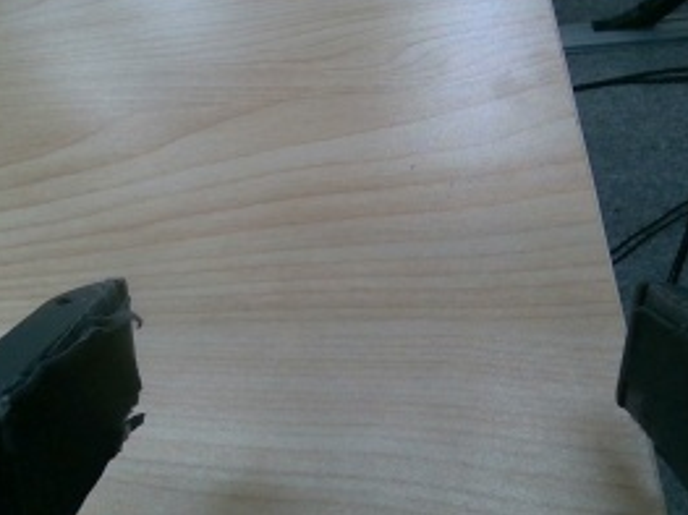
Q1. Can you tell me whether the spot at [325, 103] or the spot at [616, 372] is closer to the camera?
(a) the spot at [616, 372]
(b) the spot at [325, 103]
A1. (a)

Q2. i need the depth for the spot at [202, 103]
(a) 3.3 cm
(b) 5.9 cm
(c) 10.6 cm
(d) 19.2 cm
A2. (d)

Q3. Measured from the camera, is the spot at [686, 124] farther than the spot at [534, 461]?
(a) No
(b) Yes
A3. (b)

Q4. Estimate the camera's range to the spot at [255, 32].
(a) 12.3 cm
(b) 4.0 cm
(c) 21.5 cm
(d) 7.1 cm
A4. (c)

